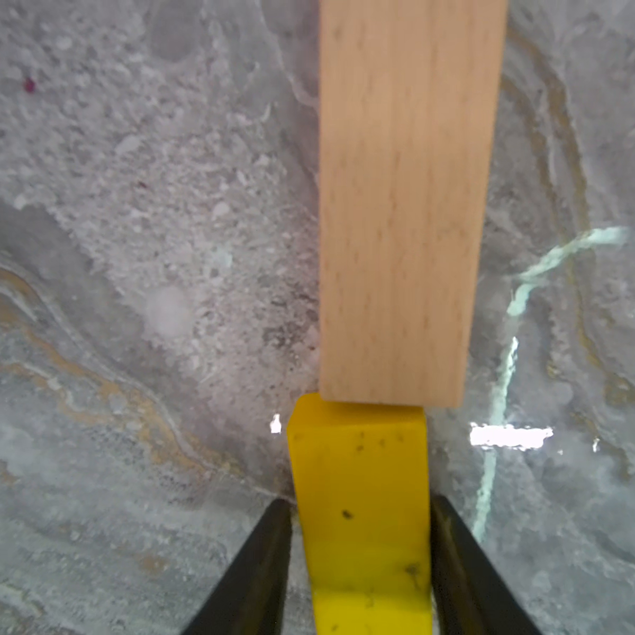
[request] Seen from my wrist camera, is the yellow block located at [362, 494] above or below my line, and how far? (in centimeters) Positive means down.
[reply] -1.9
[request] What horizontal-and-vertical displacement aligns the gripper with the tan wood block located at [399, 192]? (in centimeters) Count right and down as positive.
[reply] [0.7, -7.7]
[request] camera to the tan wood block located at [399, 192] distance pls
(in centimeters)
[reply] 6.2
